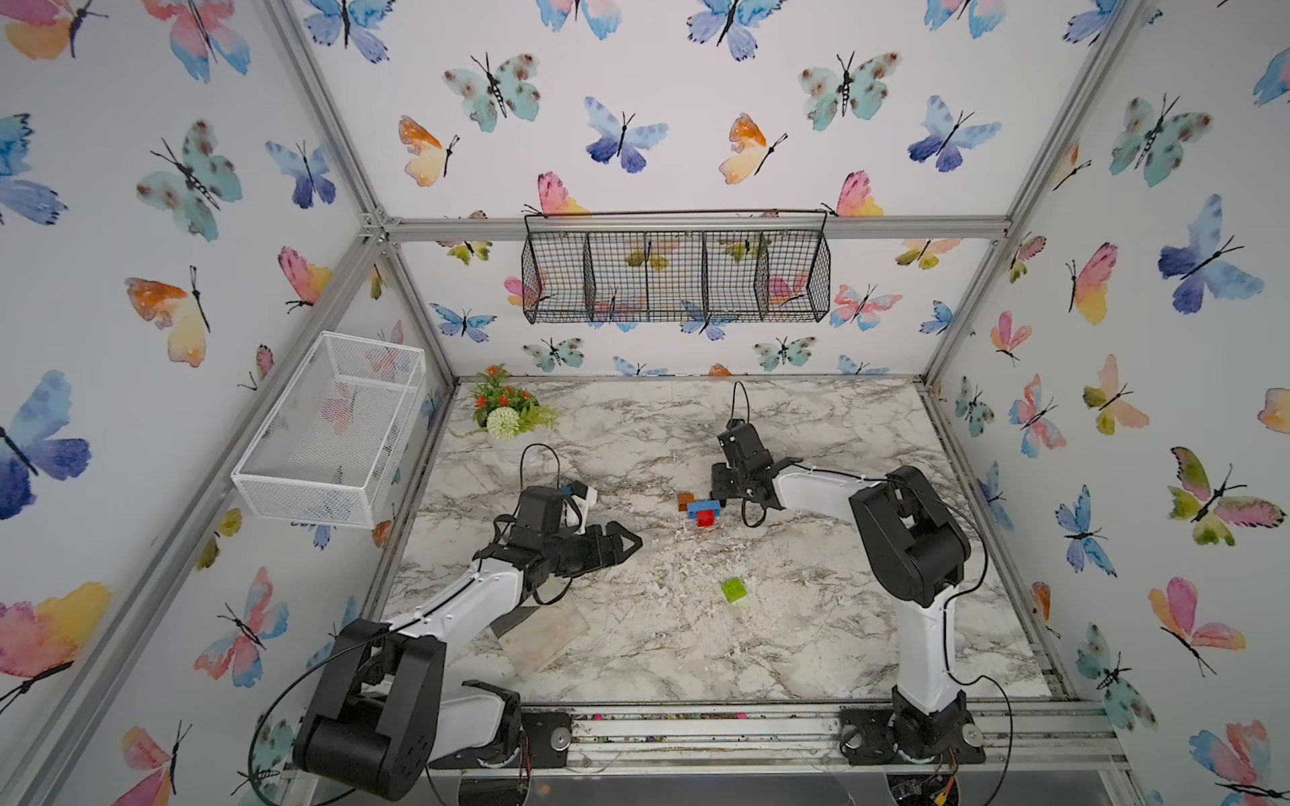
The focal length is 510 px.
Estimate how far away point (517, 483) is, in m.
1.048
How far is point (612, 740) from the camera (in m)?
0.765
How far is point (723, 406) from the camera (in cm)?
118.7
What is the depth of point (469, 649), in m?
0.838
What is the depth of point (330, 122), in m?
0.803
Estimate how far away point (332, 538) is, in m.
0.856
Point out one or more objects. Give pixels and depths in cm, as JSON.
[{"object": "black wire basket", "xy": [604, 265], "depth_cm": 99.9}, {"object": "aluminium front rail", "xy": [1053, 737], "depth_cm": 76.6}, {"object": "white mesh basket", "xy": [339, 422], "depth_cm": 88.8}, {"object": "green lego brick", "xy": [734, 590], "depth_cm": 89.1}, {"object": "flower plant white pot", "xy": [512, 418], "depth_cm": 94.0}]
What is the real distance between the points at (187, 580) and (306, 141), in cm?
66.4
